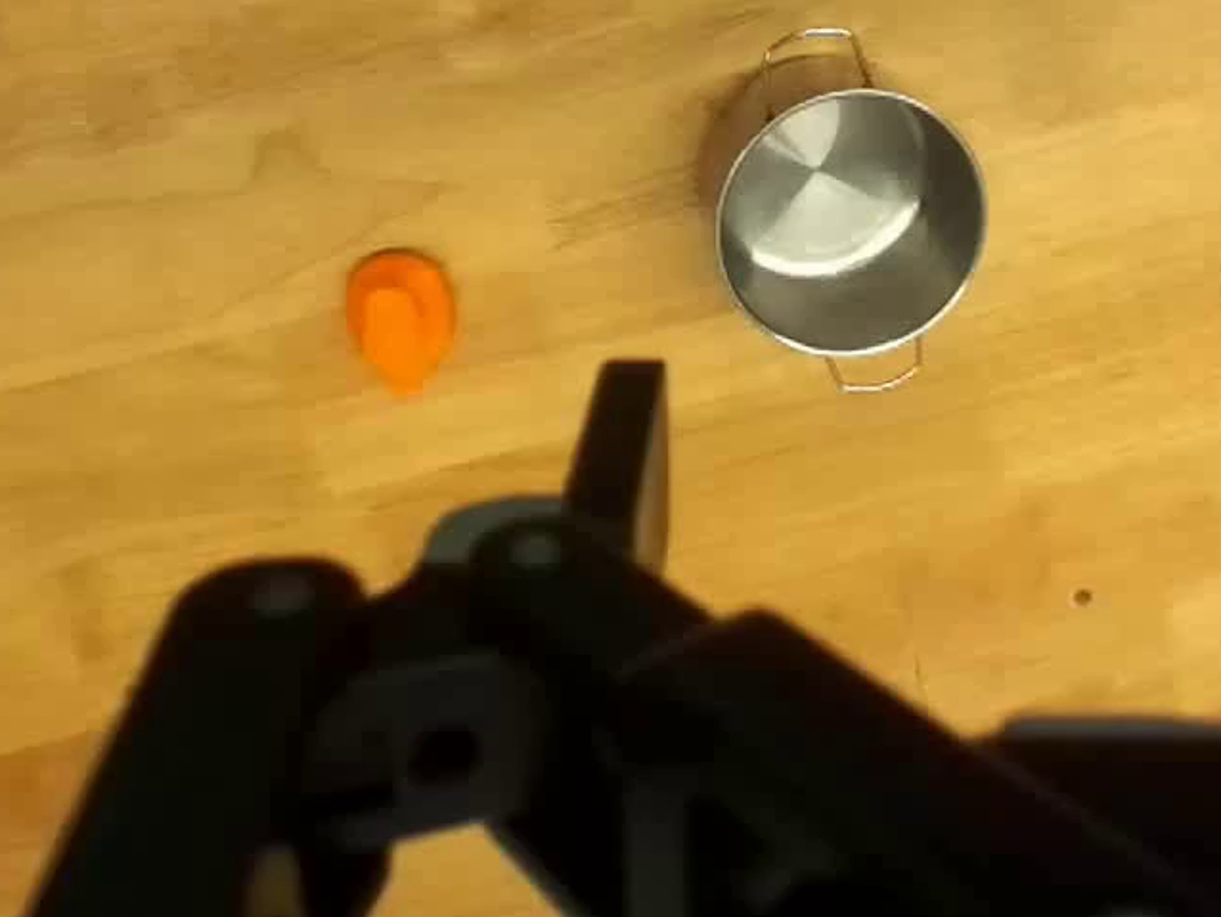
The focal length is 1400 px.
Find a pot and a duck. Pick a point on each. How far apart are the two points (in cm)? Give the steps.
Pot: pixel (852, 230), depth ≈ 54.1 cm
Duck: pixel (399, 318), depth ≈ 49.4 cm
Difference in the image plane ≈ 16.5 cm
Depth difference = 54.1 − 49.4 = 4.7 cm
Total distance = √(difference in the image plane² + depth difference²) = √(16.5² + 4.7²) = 17.2 cm
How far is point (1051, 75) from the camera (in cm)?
53.6
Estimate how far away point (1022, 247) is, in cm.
56.1
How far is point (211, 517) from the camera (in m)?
0.549
